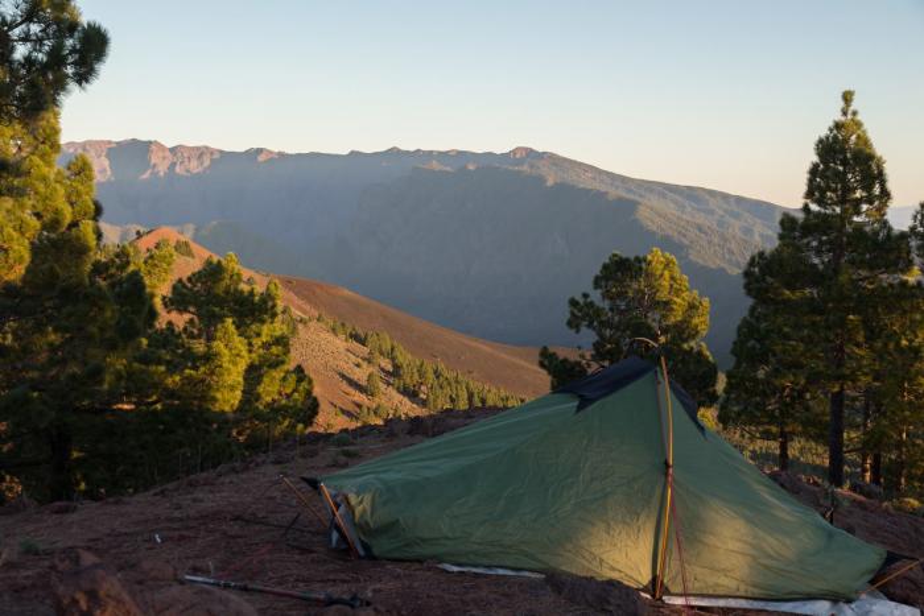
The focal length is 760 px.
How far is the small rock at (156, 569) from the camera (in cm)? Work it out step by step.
Edge pixels: (138, 570), (174, 570)
Actual size ~ 29.3 cm
Size in the image = 174 - 138 = 36 px
Depth = focal length * actual size / size in the image = 760 * 29.3 / 36 = 618.6 cm
